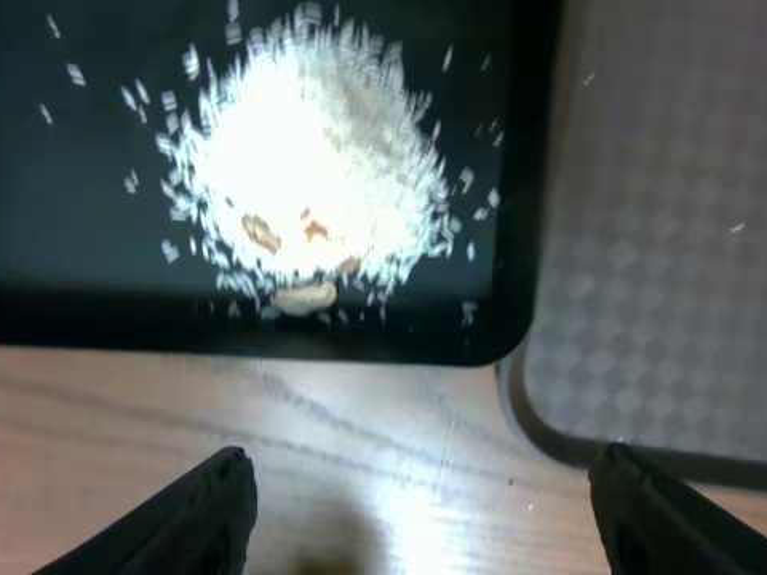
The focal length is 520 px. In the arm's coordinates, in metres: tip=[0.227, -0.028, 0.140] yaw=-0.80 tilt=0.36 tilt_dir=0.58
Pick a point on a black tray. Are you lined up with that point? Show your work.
Black tray: pixel (37, 270)
Where the gripper would land: (394, 334)
Gap right in the image ≈ -0.162 m
Gap up in the image ≈ 0.026 m
Image right, in the arm's axes = (cos(yaw), sin(yaw)) = (cos(-0.80), sin(-0.80)) = (0.697, -0.717)
Image up, in the arm's axes = (-sin(yaw), cos(yaw)) = (0.717, 0.697)
Move = gap right × image right + gap up × image up = -0.162 × (0.697, -0.717) + 0.026 × (0.717, 0.697) = (-0.094, 0.134) m
Goal = tip + move = (0.227, -0.028) + (-0.094, 0.134) = (0.133, 0.106) m
Length of the move = √((-0.094)² + 0.134²) = 0.164 m
Lined up (within 0.02 m)? 0.164 ≥ 0.02, so no
